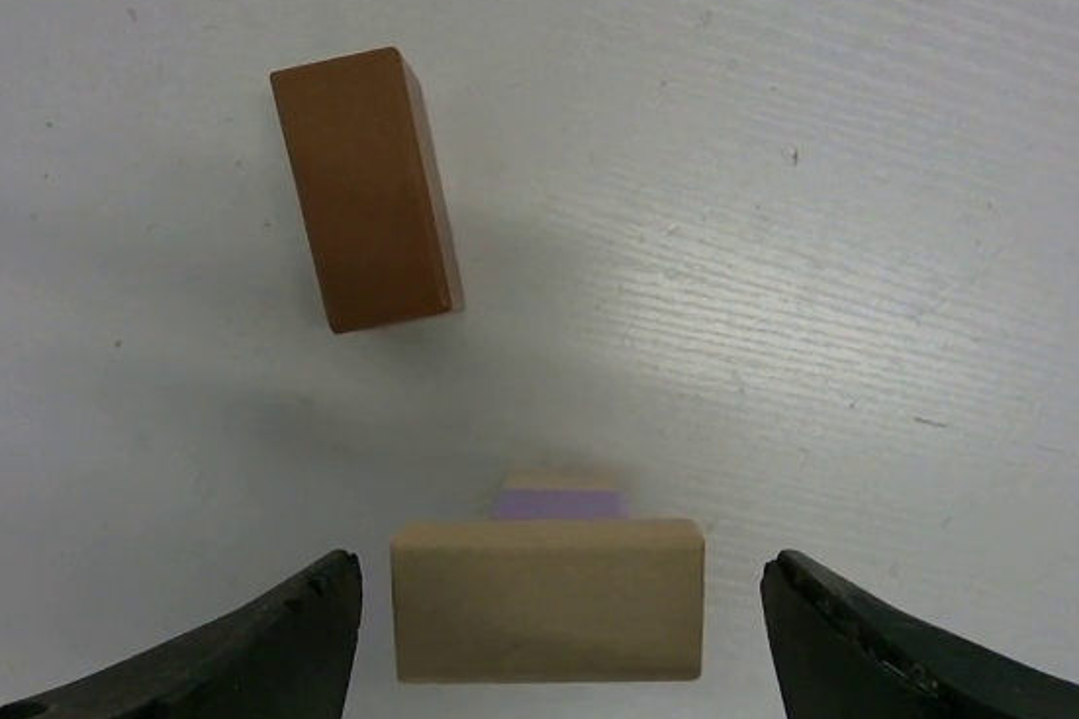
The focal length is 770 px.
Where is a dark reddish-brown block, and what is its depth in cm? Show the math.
Location: (363, 187)
Edges: (340, 58), (398, 322)
Span in the image = √((398 − 340)² + (322 − 58)²) = 270 px
Actual span ≈ 5.9 cm
Distance from the camera = focal length × actual span ÷ span in the image = 770 × 5.9 ÷ 270 = 16.8 cm
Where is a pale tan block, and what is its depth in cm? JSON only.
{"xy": [547, 604], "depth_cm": 14.5}
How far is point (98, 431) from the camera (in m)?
0.212
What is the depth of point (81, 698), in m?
0.080
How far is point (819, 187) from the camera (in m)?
0.203
